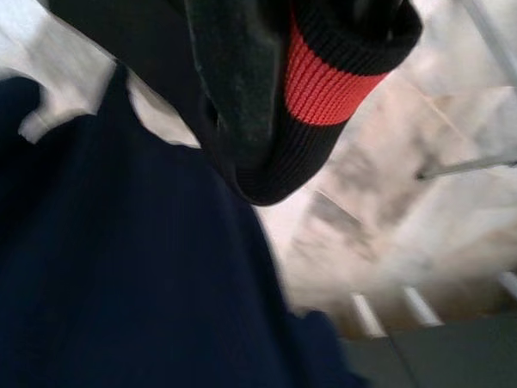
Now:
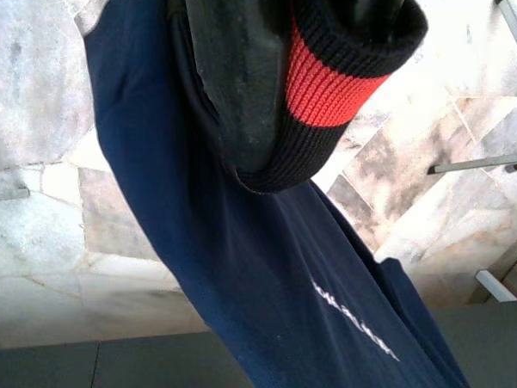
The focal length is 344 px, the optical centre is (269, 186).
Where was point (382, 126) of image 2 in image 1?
[355, 138]
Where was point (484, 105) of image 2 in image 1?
[468, 100]
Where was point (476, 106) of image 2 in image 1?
[459, 102]
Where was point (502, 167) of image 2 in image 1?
[505, 162]
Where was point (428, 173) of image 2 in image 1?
[417, 179]
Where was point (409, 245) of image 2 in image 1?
[413, 255]
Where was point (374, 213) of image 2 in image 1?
[365, 226]
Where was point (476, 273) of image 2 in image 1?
[498, 275]
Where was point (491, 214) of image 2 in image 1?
[502, 212]
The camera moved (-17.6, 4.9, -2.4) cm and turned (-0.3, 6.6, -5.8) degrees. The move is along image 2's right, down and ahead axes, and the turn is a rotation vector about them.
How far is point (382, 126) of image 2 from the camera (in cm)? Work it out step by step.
Match in image 1: (355, 138)
Lens distortion: small
With the camera's turn undone = (355, 138) rotated by (0.3, -6.6, 5.8) degrees = (318, 144)
Disparity in x = 318 − 382 = -64 px
Pixels from centre = 318 − 269 = 49 px
Depth = (focal length × move right − pixels from centre × move ahead) ÷ disparity = (344 × (-17.6) − 49 × (-2.4)) ÷ (-64) = (-6054.4 − (-117.6)) ÷ (-64) = -5936.8 ÷ (-64) = 92.8 cm
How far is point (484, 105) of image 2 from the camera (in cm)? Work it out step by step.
Match in image 1: (468, 100)
Lens distortion: small
With the camera's turn undone = (468, 100) rotated by (0.3, -6.6, 5.8) degrees = (426, 121)
Disparity in x = 426 − 484 = -58 px
Pixels from centre = 426 − 269 = 157 px
Depth = (focal length × move right − pixels from centre × move ahead) ÷ disparity = (344 × (-17.6) − 157 × (-2.4)) ÷ (-58) = (-6054.4 − (-376.8)) ÷ (-58) = -5677.6 ÷ (-58) = 97.9 cm
